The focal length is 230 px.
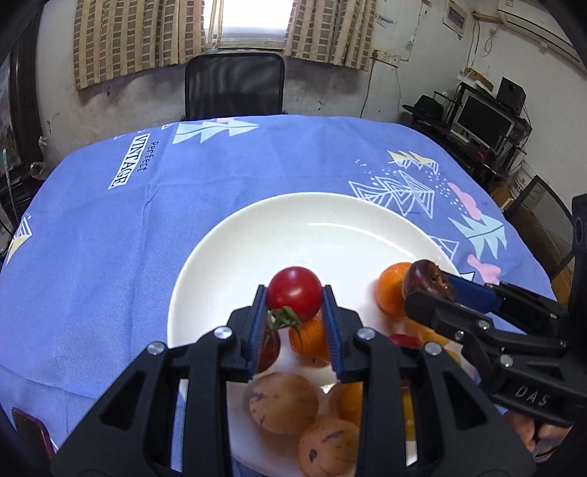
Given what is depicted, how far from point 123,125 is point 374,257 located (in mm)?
1316

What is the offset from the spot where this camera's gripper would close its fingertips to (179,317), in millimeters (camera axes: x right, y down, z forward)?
(-77, 22, 0)

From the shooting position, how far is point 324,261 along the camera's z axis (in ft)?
0.685

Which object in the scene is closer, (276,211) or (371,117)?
(276,211)

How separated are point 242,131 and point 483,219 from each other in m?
0.471

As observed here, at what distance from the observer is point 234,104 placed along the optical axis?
2.720 ft

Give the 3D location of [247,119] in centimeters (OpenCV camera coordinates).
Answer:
(-9.4, -23.0, 40.8)

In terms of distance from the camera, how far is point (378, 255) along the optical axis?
0.218 metres

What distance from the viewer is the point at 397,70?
1.059 m

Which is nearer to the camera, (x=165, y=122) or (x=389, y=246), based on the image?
(x=389, y=246)

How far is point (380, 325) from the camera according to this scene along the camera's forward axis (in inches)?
6.71

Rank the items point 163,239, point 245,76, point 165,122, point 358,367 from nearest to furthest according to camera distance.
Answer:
point 358,367, point 163,239, point 245,76, point 165,122

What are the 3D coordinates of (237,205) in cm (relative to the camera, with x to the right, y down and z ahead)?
(-6.4, -3.1, 24.8)

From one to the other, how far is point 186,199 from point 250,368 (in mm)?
228

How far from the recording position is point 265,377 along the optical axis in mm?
113

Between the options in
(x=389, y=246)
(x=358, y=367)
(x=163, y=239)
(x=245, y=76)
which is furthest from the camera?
(x=245, y=76)

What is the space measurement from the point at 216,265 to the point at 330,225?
119 millimetres

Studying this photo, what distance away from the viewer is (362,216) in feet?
0.759

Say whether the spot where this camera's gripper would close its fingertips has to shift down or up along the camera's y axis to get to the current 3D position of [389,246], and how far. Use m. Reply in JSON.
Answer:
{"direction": "up", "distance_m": 0.021}

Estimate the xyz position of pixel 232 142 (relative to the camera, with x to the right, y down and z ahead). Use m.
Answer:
(-0.101, -0.149, 0.338)

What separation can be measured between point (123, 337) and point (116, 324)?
0.015 metres

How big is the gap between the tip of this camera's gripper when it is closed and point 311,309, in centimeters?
2.7

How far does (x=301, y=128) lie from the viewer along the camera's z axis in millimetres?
409

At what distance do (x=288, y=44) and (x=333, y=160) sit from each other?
84.6 centimetres

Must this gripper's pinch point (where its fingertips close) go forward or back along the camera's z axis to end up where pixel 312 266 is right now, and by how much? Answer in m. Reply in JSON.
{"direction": "forward", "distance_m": 0.073}

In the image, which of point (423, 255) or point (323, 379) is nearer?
point (323, 379)

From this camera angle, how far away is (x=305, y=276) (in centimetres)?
11.0
